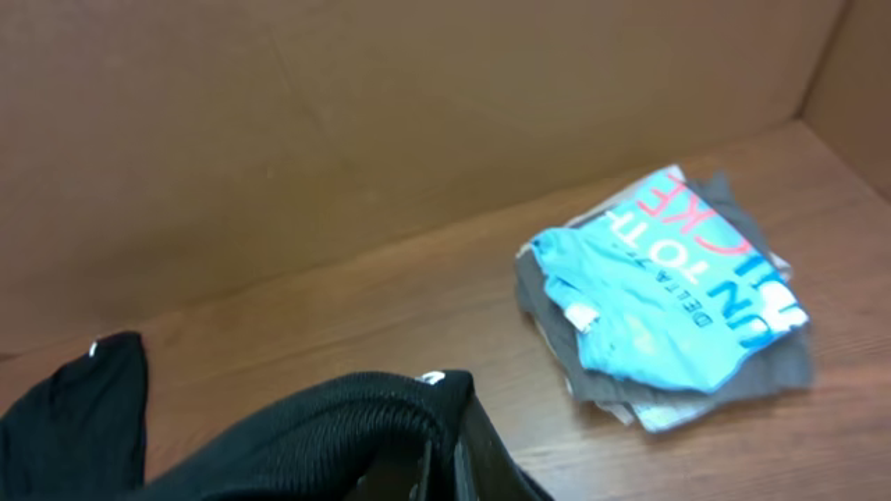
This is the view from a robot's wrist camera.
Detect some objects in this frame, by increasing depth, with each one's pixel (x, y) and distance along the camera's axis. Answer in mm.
1. gray folded shirt: [787, 362], 465 mm
2. light blue printed shirt: [660, 290], 483 mm

